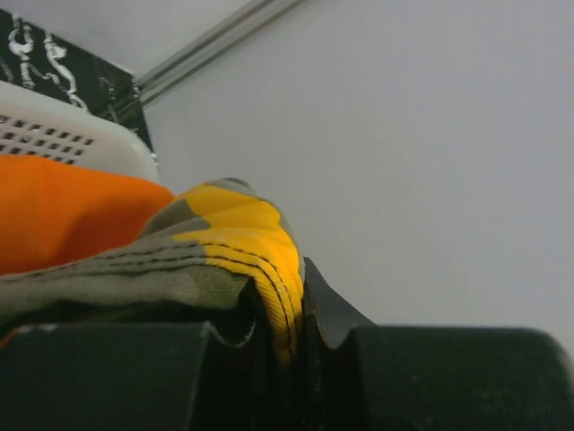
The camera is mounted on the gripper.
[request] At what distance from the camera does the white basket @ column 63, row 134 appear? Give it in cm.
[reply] approximately 27.0 cm
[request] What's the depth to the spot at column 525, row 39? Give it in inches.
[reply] approximately 14.1 in
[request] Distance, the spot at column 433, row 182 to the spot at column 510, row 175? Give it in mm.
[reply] approximately 75 mm
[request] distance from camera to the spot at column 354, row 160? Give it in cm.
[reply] approximately 42.0 cm
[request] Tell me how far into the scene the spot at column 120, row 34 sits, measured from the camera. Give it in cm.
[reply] approximately 44.8 cm
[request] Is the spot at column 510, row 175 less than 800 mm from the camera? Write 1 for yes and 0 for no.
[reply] 1
